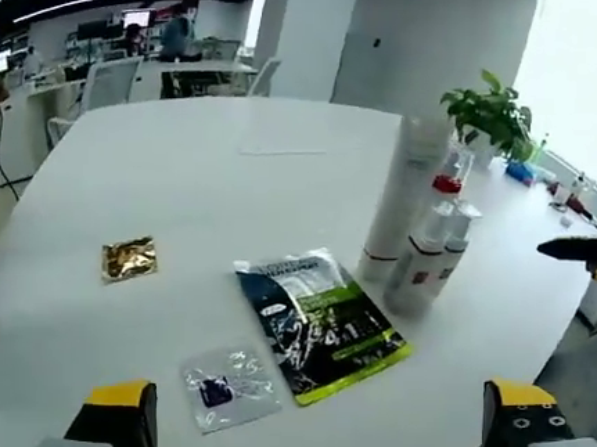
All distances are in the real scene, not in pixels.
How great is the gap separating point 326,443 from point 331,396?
41 millimetres

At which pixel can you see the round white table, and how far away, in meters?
(190,170), 0.474 meters

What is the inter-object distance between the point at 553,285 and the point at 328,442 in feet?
1.617

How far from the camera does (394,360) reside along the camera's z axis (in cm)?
23.1

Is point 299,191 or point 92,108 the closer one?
point 299,191

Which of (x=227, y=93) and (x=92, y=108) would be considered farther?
(x=227, y=93)

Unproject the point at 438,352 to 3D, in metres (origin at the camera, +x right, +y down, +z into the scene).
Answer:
(0.137, 0.125, 0.244)

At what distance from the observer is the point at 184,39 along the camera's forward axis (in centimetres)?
299.3

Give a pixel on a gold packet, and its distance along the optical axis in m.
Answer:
(128, 259), 0.285 m

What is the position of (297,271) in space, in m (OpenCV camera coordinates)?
(-0.002, 0.051, 0.306)

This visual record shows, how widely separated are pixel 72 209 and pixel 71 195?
0.049 m

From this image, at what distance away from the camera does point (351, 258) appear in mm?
347

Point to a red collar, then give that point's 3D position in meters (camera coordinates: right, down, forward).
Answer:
(449, 181), at (0.151, -0.045, 0.267)

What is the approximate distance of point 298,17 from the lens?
7.751 feet

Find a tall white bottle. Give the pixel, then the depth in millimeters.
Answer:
[405,184], 253 millimeters

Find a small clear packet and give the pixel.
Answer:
(229, 390)

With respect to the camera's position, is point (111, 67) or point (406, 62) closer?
point (111, 67)

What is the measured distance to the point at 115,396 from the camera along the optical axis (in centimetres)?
7.6

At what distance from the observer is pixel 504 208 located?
2.052 ft

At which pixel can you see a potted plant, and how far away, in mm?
(495, 114), 790 mm

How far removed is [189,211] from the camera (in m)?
0.377

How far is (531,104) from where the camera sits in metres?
1.687

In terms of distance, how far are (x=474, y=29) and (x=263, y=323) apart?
304.3 centimetres
